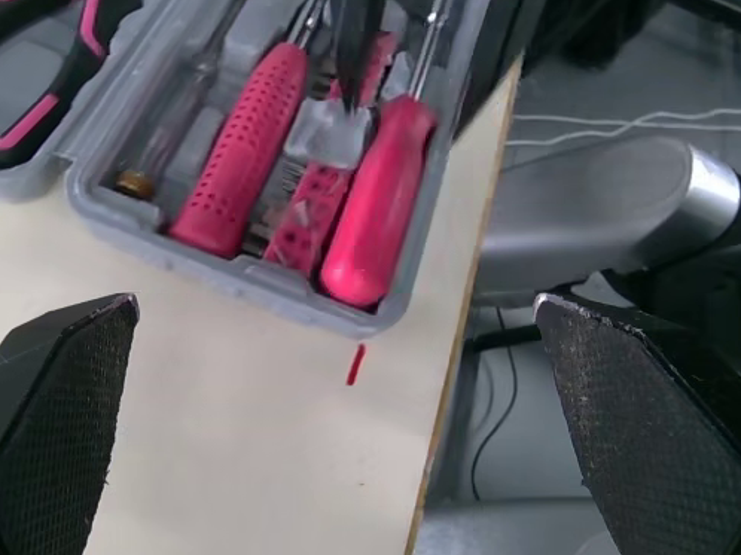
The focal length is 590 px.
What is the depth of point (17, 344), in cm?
7.3
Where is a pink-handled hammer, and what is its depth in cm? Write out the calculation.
Location: (240, 152)
Endpoints: (240, 96), (290, 122)
Span in the image = sqrt((290 - 240)**2 + (122 - 96)**2) = 56 px
Actual span ~ 2.2 cm
Depth = focal length * actual span / span in the image = 590 * 2.2 / 56 = 23.2 cm
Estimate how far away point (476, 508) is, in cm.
32.6
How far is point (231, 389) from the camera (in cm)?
19.1
